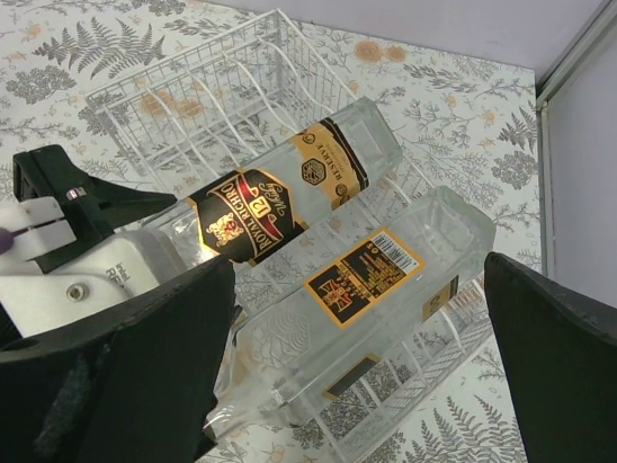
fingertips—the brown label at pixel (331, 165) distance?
18.5 centimeters

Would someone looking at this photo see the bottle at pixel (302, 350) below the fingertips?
yes

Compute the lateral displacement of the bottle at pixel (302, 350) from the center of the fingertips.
left: 3.5 centimeters

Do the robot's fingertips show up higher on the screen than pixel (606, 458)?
yes

